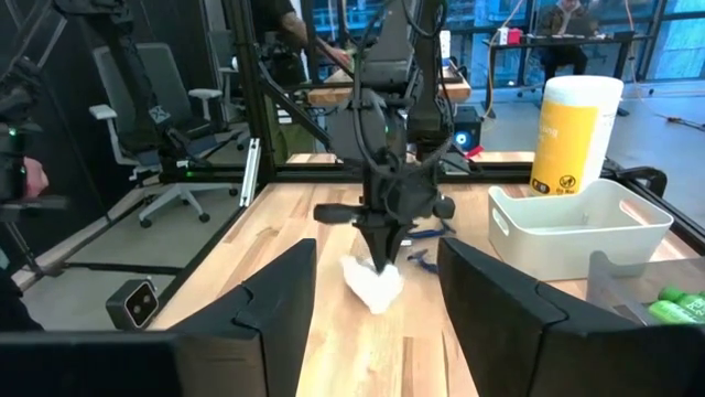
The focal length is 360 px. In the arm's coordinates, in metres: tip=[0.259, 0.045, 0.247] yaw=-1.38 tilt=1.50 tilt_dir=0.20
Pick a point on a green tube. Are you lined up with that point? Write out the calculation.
Green tube: pixel (669, 313)
Going straight down, the gripper lands: below the picture
Error right in the picture ≈ 0.297 m
Error up in the picture ≈ 0.195 m
Picture right, in the arm's axes = (cos(yaw), sin(yaw)) = (cos(-1.38), sin(-1.38)) = (0.190, -0.982)
Picture up, in the arm's axes = (-sin(yaw), cos(yaw)) = (0.982, 0.190)
Move = error right × picture right + error up × picture up = 0.297 × (0.190, -0.982) + 0.195 × (0.982, 0.190) = (0.248, -0.255) m
Goal = tip + move = (0.259, 0.045) + (0.248, -0.255) = (0.507, -0.210) m
Distance to move = √(0.248² + (-0.255)²) = 0.356 m
Lined up (within 0.02 m)? 0.356 ≥ 0.02, so no
